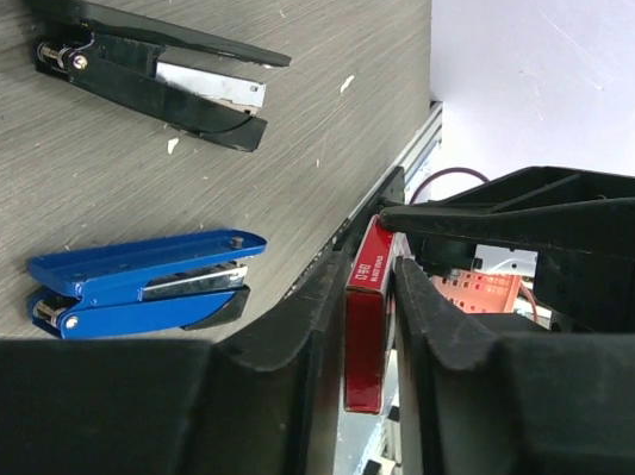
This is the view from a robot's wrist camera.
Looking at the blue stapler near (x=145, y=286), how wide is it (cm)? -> 5.1
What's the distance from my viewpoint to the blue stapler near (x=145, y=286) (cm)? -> 25.2
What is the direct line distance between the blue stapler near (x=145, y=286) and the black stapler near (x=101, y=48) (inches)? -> 4.9
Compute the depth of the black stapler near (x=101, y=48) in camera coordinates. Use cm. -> 20.1
